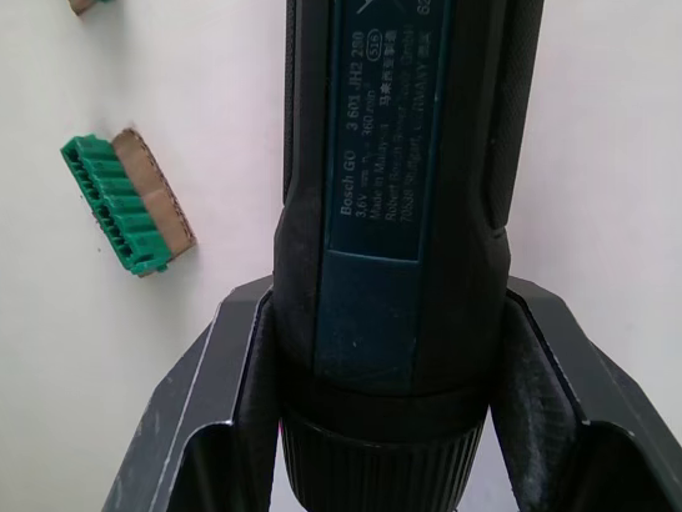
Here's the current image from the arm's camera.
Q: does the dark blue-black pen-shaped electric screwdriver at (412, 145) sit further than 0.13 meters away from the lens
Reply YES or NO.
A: NO
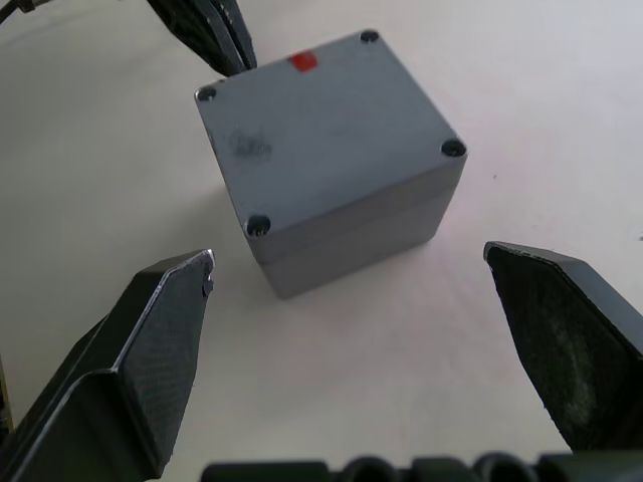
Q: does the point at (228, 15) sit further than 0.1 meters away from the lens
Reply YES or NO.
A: YES
